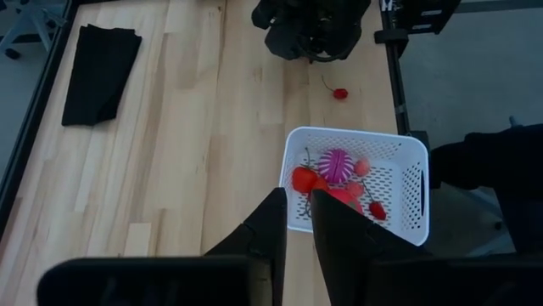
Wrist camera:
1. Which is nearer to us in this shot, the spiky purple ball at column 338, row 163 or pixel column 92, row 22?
the spiky purple ball at column 338, row 163
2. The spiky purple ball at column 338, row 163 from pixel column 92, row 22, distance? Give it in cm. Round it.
69 cm
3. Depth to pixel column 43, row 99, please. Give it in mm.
598 mm
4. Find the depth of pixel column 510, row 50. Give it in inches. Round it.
56 in
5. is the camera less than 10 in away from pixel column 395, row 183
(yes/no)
no
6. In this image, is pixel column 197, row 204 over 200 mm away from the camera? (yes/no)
yes
